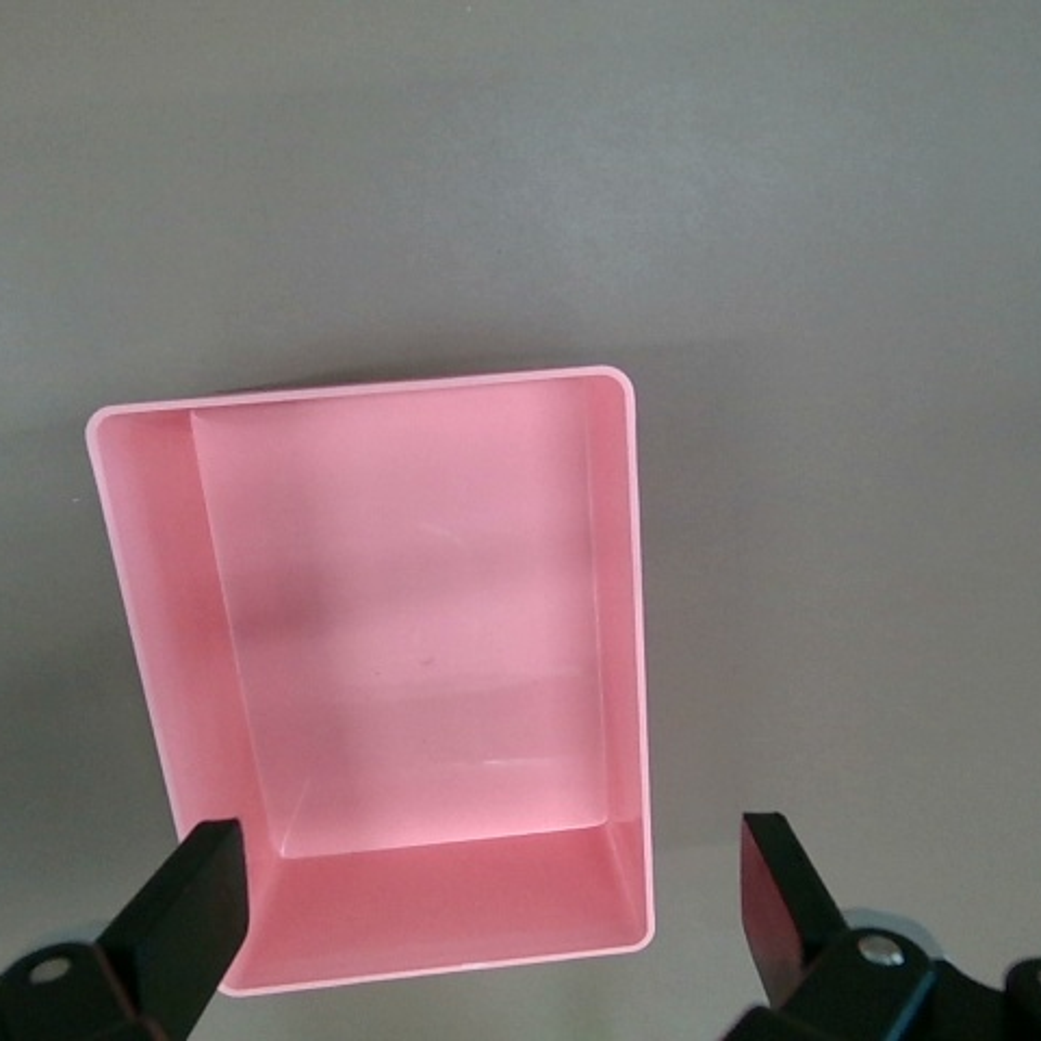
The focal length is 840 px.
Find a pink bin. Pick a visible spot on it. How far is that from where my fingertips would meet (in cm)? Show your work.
Where the fingertips would meet: pixel (494, 829), depth ≈ 16.4 cm
Pink bin: pixel (144, 586), depth ≈ 40.3 cm
Forward = object depth − fingertip depth = 40.3 − 16.4 = 23.9 cm
Right of the fingertips ≈ -18.4 cm
Down from the fingertips ≈ -2.9 cm
Distance = √(forward² + right² + down²) = √(23.9² + (-18.4)² + (-2.9)²) = 30.3 cm
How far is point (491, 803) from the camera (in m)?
0.545
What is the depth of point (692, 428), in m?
0.484
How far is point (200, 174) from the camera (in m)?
0.428
